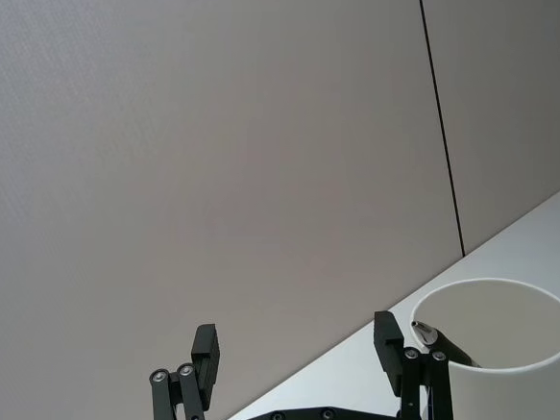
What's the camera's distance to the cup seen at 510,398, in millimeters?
About 194 mm from the camera.
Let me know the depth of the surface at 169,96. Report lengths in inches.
It's 11.7 in away.
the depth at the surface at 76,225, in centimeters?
I'd say 27.8 cm.
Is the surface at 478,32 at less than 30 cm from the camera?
no
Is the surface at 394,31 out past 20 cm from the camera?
yes
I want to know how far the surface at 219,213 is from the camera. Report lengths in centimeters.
32.9 cm.
